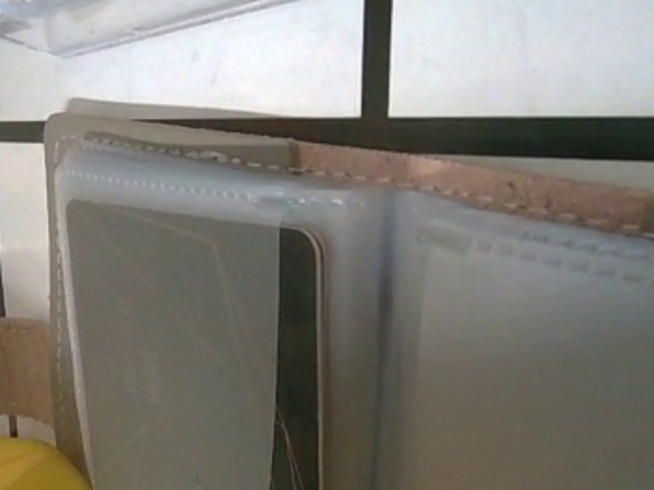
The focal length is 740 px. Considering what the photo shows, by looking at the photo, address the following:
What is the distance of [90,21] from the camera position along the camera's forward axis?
121 mm

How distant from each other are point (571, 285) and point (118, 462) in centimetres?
7.9

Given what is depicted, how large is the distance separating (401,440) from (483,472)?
10 mm

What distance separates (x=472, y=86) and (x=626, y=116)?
0.64 inches

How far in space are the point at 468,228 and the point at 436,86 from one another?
0.018 m

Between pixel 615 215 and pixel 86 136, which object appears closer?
pixel 615 215

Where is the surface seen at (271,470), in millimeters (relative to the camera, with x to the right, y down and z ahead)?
(-7, 28, 89)

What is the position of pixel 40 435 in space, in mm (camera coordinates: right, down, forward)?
(-61, 40, 152)

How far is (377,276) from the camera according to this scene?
0.260ft

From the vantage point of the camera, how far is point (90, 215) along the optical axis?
0.109 m

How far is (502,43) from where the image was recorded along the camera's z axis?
0.076m

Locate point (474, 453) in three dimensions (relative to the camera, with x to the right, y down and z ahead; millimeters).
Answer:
(15, 22, 75)

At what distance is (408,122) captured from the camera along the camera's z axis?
0.084 meters

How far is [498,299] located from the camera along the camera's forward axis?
0.072 metres

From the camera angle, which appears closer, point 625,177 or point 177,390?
point 625,177

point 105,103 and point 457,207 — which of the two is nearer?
point 457,207

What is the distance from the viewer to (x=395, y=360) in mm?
80

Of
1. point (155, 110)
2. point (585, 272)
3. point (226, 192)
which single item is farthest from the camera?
point (155, 110)

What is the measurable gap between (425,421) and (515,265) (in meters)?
0.020

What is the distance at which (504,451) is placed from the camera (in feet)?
0.238

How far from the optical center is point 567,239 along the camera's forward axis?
6.7 cm

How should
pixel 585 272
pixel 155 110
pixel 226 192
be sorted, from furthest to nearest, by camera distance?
pixel 155 110 > pixel 226 192 > pixel 585 272

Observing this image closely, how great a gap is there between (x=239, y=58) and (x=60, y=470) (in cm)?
7.5
